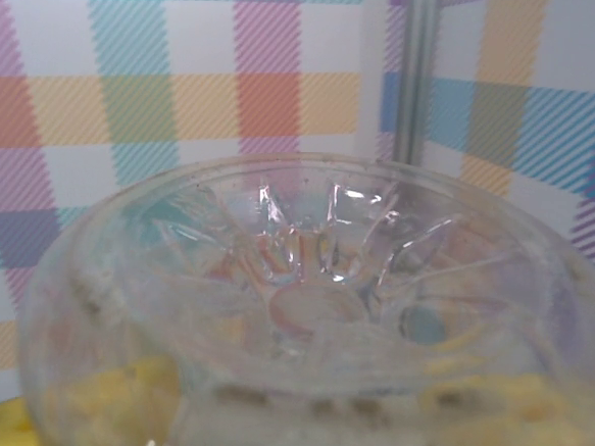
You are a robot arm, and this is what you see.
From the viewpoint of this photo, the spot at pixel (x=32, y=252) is 56cm away.
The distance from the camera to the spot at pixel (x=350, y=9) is 54cm.
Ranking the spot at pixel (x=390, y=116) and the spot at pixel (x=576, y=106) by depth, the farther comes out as the spot at pixel (x=390, y=116).
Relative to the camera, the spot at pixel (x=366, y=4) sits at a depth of 54cm.
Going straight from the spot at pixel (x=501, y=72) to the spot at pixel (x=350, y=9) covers 22cm.
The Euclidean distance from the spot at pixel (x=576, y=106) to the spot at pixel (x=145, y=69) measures 48cm.
